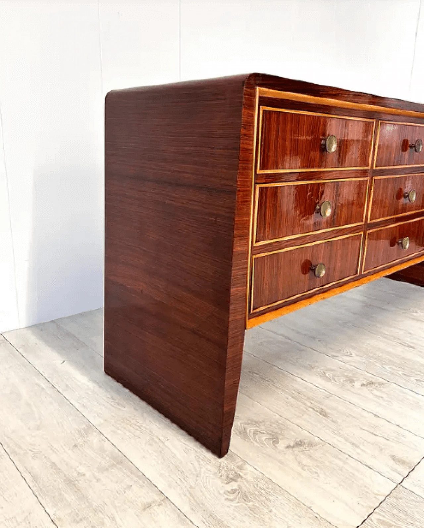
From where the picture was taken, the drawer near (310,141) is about 167.6 cm away.
